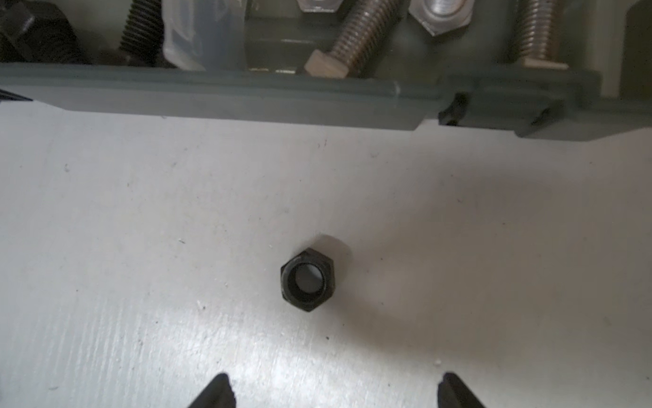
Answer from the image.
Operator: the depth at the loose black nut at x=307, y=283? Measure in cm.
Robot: 13.2 cm
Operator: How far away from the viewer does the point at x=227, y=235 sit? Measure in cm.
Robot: 13.8 cm
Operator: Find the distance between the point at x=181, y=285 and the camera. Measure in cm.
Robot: 14.0 cm
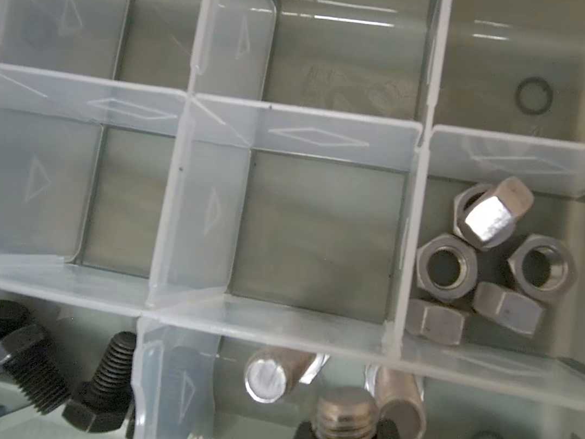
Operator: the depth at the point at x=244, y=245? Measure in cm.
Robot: 16.6 cm
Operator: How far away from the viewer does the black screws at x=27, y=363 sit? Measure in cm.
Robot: 16.6 cm
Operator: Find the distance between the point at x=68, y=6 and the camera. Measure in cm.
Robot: 15.9 cm
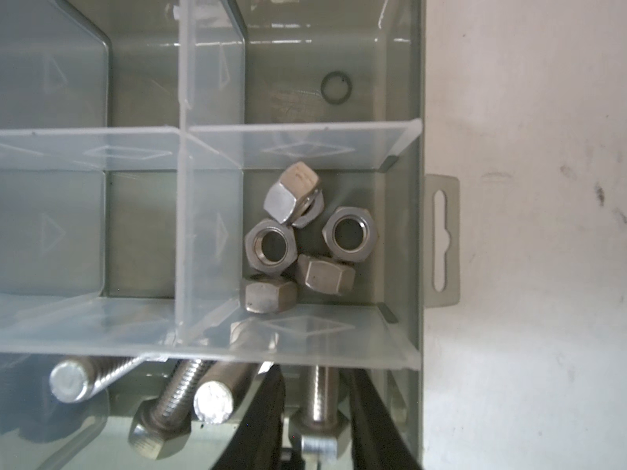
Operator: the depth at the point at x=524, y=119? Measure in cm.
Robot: 12.9 cm
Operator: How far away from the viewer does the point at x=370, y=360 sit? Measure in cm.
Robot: 7.7 cm
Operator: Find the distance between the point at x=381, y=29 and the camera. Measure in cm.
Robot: 12.5 cm
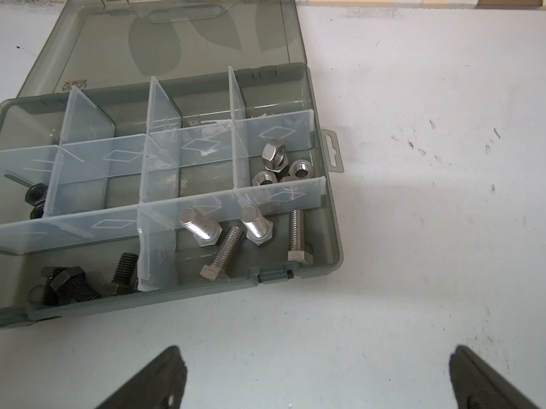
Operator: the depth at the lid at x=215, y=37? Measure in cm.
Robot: 38.2 cm
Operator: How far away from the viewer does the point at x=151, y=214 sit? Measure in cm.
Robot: 23.3 cm
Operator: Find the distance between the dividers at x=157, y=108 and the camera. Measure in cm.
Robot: 27.4 cm
